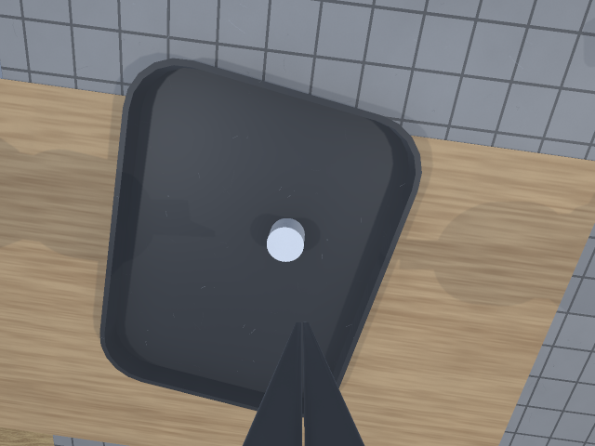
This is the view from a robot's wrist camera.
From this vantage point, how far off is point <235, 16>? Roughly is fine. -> 234 mm
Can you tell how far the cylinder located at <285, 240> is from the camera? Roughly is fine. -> 255 mm
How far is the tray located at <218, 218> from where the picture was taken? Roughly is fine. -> 275 mm
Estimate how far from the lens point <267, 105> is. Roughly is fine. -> 246 mm
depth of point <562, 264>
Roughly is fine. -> 276 mm
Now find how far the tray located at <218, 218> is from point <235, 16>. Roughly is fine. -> 141 mm
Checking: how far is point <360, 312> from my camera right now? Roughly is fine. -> 284 mm
